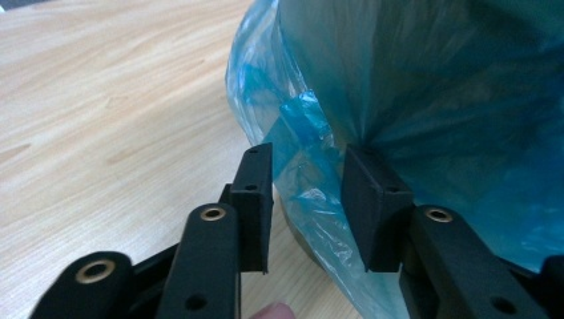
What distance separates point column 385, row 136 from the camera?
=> 9.3 cm
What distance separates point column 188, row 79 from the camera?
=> 29.8 cm
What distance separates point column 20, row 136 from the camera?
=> 23.1 cm
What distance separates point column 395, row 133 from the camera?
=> 9.2 cm
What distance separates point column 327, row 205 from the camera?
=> 13.1 cm
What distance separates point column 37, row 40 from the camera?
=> 29.6 cm
